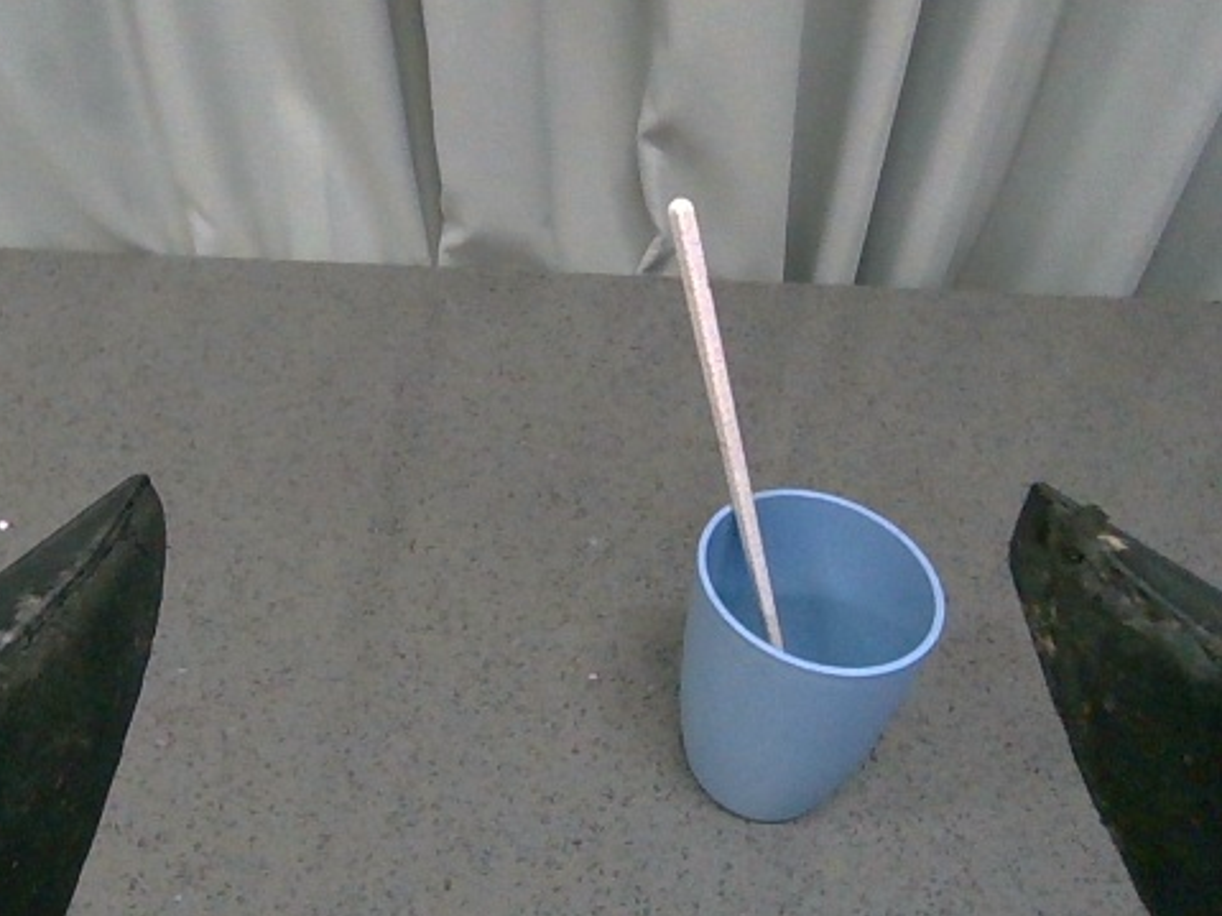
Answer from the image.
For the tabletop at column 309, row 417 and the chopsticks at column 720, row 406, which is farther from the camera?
the tabletop
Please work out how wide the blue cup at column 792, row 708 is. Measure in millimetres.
73 mm
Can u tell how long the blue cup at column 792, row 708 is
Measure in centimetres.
11.9 cm
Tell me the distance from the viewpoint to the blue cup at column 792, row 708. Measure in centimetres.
31.9 cm
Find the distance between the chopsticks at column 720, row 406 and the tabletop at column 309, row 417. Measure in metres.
0.294 m
